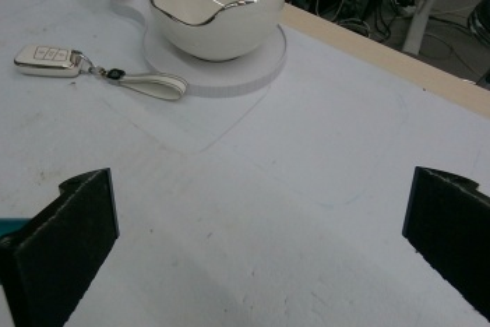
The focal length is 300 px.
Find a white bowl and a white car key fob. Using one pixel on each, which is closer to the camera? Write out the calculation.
White bowl: at (215, 28), depth ≈ 26.4 cm
White car key fob: at (48, 60), depth ≈ 31.3 cm
Comparison: 26.4 < 31.3
Closer to the camera: white bowl
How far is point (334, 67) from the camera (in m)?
0.349
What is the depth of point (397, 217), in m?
0.245
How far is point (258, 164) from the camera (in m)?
0.269
